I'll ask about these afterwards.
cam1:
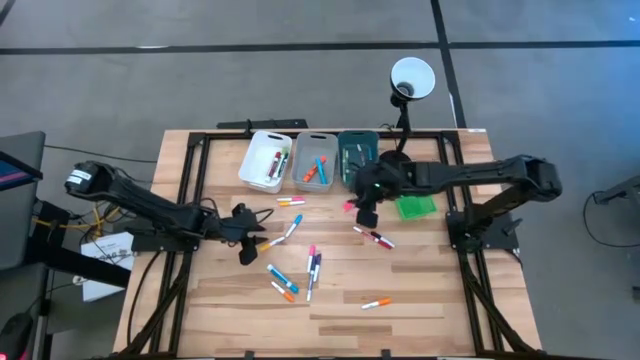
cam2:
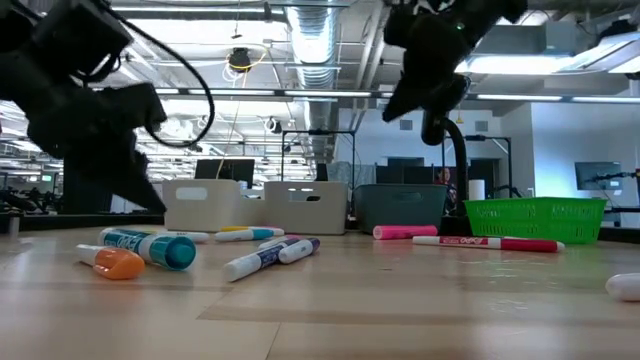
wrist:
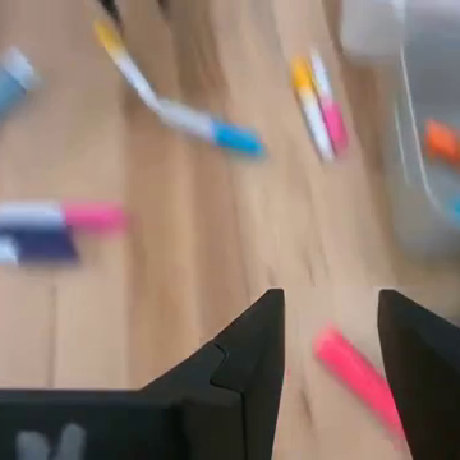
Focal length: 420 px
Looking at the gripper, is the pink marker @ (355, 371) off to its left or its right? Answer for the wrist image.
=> Looks like right.
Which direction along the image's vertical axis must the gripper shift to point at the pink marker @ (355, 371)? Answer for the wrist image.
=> That's a move down.
